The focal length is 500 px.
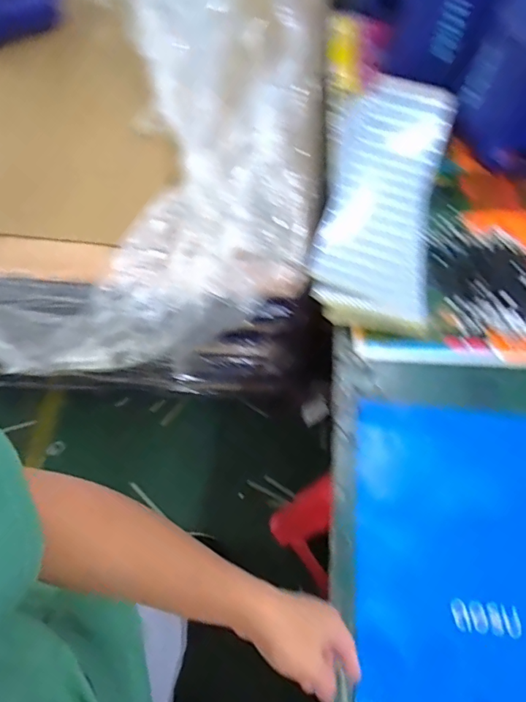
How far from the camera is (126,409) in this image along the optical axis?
136.7cm

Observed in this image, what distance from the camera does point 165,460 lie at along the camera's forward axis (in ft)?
4.302

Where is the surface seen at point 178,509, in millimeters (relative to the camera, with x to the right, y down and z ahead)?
(-211, 396, 1250)

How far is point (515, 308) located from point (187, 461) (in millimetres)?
892

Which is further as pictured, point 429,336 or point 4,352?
point 4,352

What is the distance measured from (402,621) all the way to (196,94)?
87.7 centimetres

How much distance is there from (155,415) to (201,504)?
27.5cm

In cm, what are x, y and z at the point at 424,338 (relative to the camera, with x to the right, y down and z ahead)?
(22.3, -1.7, 69.1)

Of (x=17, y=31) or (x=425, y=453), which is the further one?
(x=17, y=31)

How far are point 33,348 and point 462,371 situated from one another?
712 millimetres

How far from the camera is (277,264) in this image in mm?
819

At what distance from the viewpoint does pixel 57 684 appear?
0.312 metres

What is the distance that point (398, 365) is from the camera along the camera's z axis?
69.1 cm

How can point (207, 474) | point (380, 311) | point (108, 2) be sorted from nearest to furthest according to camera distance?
point (380, 311), point (108, 2), point (207, 474)

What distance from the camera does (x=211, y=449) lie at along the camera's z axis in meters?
1.301

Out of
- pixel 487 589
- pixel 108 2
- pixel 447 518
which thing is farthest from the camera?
pixel 108 2

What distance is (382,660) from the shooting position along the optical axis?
0.549 m

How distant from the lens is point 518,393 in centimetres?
64.6

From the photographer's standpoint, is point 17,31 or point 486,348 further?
point 17,31

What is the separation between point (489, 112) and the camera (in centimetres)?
78.2

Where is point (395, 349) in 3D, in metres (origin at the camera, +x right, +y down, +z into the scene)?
(0.184, -0.002, 0.693)

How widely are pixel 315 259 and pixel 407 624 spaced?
48.7 centimetres

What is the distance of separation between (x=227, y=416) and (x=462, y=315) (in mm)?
756
